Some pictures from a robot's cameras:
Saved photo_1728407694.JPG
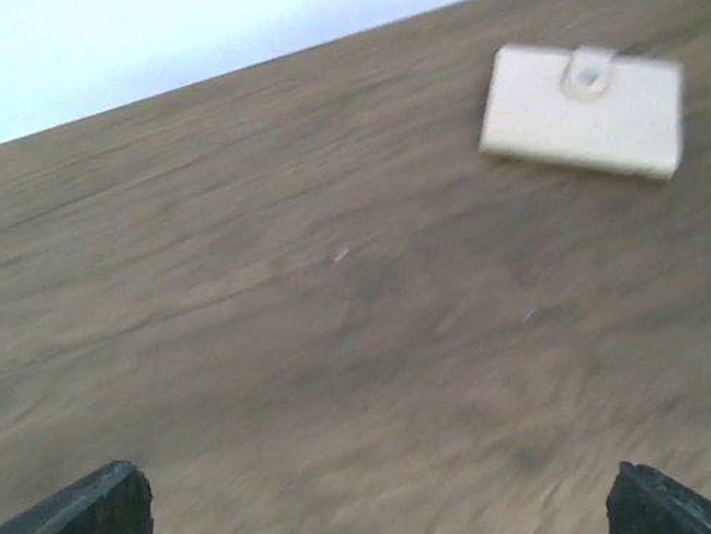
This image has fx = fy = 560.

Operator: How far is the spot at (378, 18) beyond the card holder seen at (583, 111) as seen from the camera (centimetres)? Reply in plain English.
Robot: Around 7.5 cm, I think.
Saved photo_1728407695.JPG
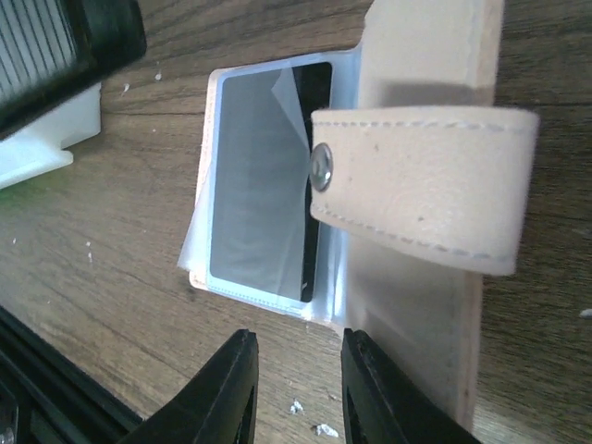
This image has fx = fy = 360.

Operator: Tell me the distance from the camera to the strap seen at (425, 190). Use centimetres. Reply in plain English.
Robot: 5.1 cm, roughly.
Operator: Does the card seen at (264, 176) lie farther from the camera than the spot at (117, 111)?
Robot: no
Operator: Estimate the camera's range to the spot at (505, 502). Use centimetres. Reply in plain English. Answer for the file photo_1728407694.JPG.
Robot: Maybe 24.1 cm.
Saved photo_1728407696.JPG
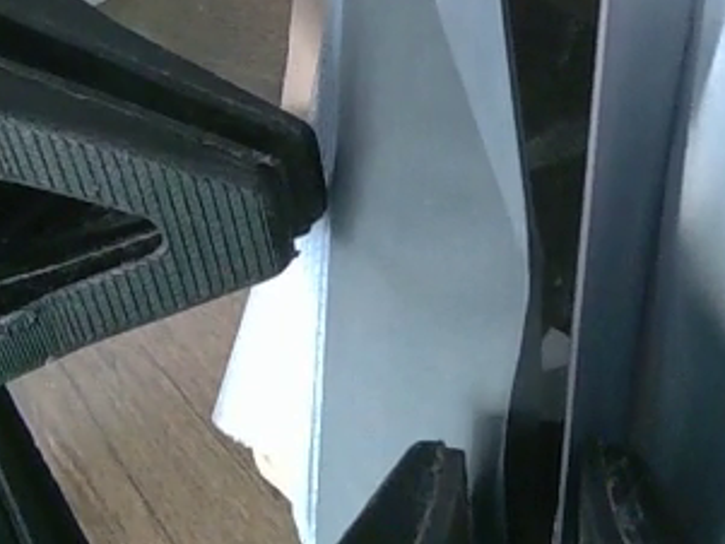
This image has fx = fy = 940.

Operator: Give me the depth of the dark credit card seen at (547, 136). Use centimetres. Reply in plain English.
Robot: Estimated at 9.4 cm.
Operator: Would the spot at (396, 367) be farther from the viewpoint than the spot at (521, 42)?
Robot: yes
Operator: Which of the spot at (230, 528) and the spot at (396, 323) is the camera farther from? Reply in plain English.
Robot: It's the spot at (230, 528).
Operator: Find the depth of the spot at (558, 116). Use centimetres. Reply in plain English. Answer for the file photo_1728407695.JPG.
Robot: I'd estimate 9.9 cm.
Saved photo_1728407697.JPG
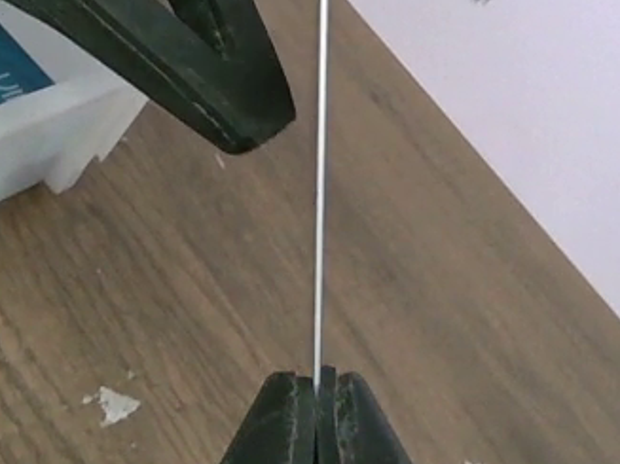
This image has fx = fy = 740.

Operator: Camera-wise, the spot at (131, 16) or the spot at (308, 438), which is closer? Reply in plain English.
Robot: Closer: the spot at (308, 438)
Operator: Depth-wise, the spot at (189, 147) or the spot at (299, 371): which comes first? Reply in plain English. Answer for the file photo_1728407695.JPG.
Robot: The spot at (299, 371) is closer.
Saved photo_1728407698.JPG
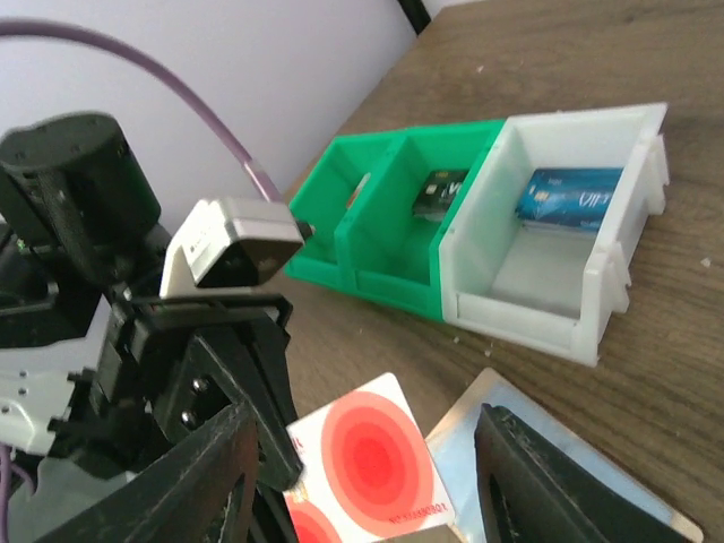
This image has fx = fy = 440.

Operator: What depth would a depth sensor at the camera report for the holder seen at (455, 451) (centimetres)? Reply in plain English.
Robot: I'd estimate 32.4 cm.
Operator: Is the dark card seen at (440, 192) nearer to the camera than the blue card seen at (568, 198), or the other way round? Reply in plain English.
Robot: The blue card.
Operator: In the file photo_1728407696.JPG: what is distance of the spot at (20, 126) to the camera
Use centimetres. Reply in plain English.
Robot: Approximately 11.3 cm.
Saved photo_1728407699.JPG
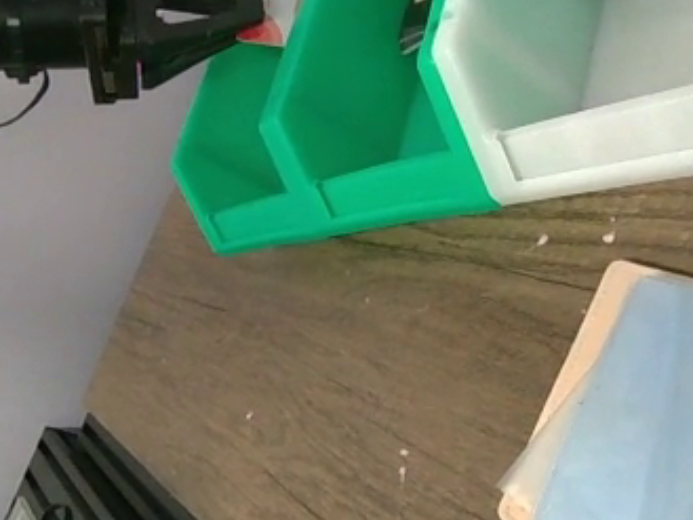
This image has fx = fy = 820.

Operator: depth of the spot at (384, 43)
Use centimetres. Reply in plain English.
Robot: 45.1 cm.
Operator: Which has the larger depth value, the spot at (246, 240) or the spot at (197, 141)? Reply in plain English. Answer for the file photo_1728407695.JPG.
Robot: The farther one is the spot at (197, 141).
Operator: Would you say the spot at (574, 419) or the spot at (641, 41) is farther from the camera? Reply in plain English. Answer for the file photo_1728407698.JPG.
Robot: The spot at (641, 41) is the more distant one.
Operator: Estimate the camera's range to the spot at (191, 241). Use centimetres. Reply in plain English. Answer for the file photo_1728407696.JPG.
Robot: Close to 12.0 cm.
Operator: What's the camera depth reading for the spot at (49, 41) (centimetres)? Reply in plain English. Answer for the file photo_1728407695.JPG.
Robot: Depth: 6.4 cm.
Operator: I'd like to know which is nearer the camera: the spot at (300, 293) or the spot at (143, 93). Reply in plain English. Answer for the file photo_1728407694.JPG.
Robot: Looks like the spot at (300, 293).
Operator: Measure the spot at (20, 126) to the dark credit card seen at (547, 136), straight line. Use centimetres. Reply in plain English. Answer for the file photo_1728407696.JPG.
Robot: It's about 6.1 cm.
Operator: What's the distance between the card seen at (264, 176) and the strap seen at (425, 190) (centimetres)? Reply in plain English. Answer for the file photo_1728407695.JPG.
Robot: Approximately 9.6 cm.
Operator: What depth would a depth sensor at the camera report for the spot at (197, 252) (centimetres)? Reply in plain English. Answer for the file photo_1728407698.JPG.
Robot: The depth is 19.3 cm.
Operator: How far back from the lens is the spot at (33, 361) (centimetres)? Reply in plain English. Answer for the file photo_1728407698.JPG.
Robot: About 67.0 cm from the camera.
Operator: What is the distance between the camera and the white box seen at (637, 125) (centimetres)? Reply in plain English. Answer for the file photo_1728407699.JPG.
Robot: Around 27.7 cm.
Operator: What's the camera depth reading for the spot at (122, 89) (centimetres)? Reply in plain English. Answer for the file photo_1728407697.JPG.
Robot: 27.4 cm or so.
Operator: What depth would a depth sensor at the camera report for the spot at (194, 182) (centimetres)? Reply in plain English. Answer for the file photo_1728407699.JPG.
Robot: It's roughly 51.0 cm from the lens.
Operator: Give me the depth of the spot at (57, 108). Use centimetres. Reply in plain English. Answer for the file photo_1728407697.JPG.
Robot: About 24.3 cm.
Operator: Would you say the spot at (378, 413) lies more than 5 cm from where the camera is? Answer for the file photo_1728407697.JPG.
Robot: yes
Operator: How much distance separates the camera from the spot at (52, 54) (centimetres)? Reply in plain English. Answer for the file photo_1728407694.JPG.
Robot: Maybe 35.3 cm.
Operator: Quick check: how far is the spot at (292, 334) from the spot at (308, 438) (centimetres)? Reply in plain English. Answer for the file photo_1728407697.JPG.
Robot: My estimate is 28.8 cm.
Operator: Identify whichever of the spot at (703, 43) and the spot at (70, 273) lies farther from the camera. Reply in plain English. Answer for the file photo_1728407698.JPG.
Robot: The more distant is the spot at (703, 43).
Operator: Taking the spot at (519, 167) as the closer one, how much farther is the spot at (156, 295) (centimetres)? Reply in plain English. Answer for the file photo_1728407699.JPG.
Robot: That's about 34.2 cm.
